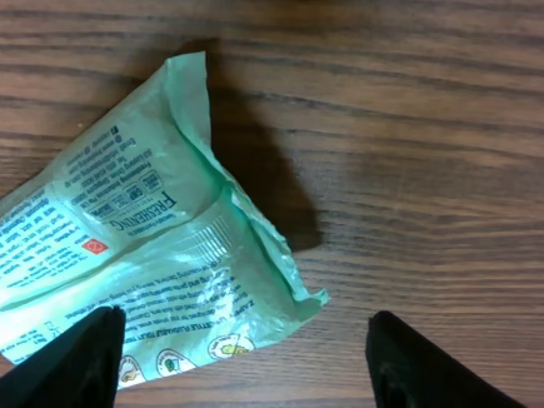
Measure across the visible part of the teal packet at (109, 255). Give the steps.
True size ~ 7.5 cm
Opposite edges: (46, 167), (189, 368)
Size in pixels = sqrt((189 - 46)**2 + (368 - 167)**2) = 247 px
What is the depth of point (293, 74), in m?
0.101
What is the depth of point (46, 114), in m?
0.111
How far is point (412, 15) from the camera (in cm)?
9.3
